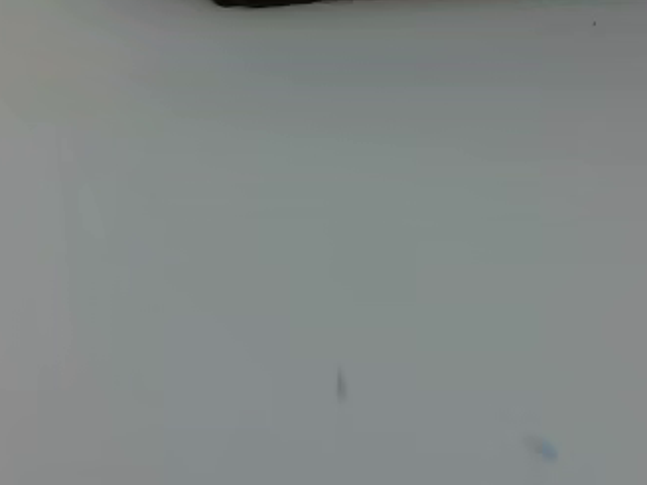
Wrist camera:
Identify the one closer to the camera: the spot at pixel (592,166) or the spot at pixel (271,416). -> spot at pixel (271,416)
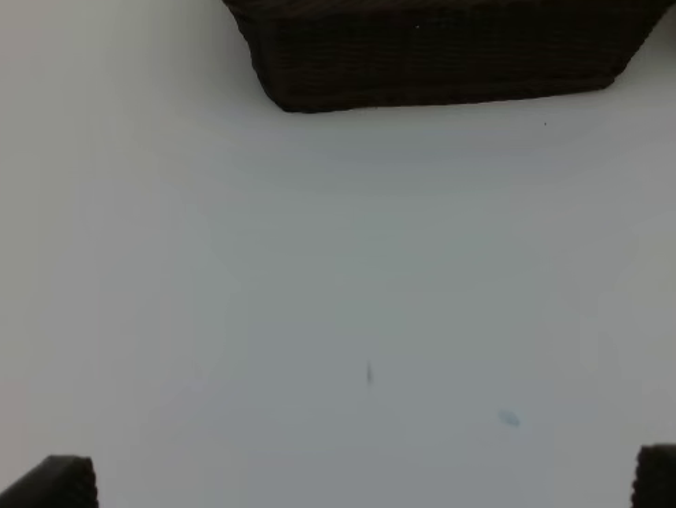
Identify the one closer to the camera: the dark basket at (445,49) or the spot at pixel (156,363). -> spot at pixel (156,363)
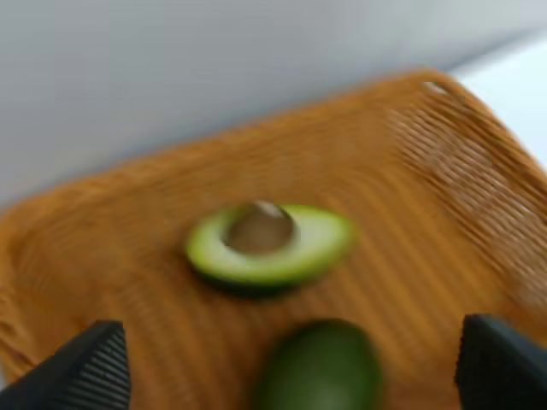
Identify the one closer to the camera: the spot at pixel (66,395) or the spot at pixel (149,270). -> spot at pixel (66,395)
